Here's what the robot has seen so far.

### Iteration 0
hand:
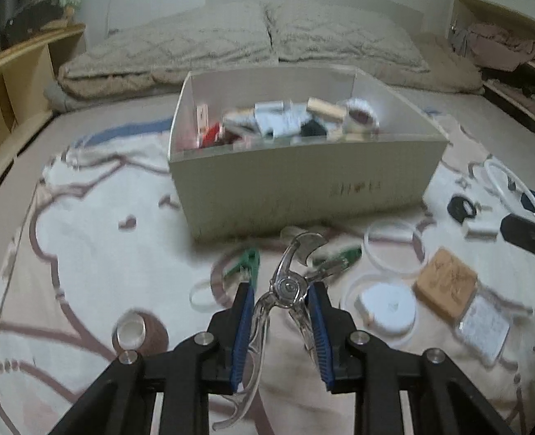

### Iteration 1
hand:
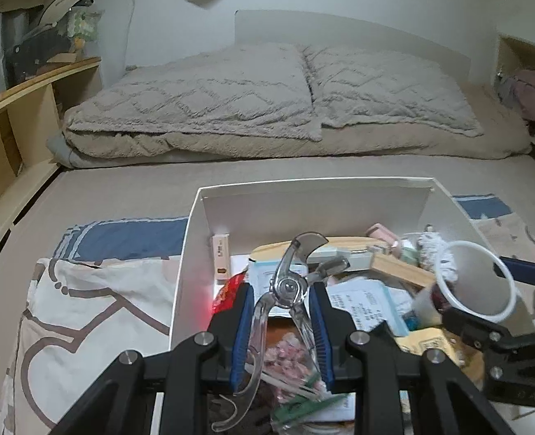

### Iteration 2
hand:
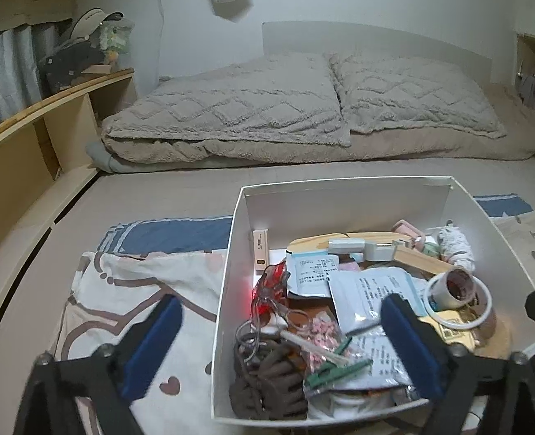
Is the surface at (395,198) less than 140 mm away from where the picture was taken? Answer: no
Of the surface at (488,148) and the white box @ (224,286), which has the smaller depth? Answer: the white box @ (224,286)
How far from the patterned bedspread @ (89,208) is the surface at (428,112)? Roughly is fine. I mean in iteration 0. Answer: approximately 846 mm
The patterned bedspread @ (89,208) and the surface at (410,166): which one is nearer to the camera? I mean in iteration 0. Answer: the surface at (410,166)
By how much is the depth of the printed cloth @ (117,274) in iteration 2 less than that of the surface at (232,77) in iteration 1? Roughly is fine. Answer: 271 mm
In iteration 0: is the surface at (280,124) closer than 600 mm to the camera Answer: yes
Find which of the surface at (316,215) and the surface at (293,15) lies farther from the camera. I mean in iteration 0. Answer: the surface at (293,15)
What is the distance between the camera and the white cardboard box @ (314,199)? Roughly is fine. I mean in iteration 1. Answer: approximately 293 mm
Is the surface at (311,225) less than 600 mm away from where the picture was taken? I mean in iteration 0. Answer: yes
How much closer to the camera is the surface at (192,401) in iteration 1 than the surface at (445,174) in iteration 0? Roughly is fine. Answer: 307 mm
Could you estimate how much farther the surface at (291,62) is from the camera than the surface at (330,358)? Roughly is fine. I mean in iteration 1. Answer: approximately 589 mm
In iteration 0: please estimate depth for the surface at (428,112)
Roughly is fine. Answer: approximately 598 mm
